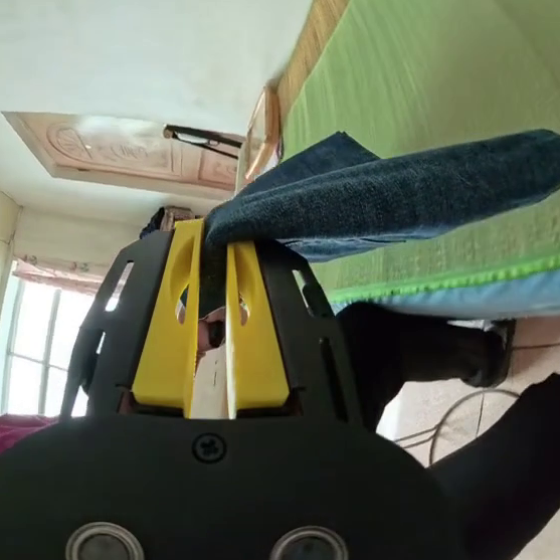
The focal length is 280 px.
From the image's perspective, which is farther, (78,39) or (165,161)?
(165,161)

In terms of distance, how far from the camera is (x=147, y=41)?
888 mm

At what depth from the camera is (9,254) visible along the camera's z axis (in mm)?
2684

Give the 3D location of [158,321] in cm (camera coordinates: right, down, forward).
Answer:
(-3.3, 1.2, 7.4)

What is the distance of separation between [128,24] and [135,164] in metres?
1.570

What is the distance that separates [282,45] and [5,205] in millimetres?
3878

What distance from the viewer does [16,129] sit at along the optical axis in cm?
132.2

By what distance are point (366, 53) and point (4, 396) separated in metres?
5.358

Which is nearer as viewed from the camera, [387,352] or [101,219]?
[387,352]

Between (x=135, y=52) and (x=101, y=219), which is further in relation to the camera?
(x=101, y=219)

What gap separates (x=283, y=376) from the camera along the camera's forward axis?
71mm

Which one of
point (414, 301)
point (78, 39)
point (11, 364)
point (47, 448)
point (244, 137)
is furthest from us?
point (11, 364)

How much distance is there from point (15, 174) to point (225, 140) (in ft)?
8.101

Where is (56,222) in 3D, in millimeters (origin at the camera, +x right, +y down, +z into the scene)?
(-2984, -687, 2961)

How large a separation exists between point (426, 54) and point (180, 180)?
2.556m

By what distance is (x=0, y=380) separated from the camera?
271.7 centimetres

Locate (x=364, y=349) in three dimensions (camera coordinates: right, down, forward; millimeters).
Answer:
(154, 125, 507)

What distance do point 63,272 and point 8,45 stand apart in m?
2.999

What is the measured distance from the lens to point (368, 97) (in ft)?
1.868

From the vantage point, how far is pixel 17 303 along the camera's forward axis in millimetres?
2916

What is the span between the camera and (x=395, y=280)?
505mm

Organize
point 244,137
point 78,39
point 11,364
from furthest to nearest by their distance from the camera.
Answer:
1. point 11,364
2. point 244,137
3. point 78,39

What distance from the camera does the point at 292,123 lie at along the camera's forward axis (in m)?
1.056
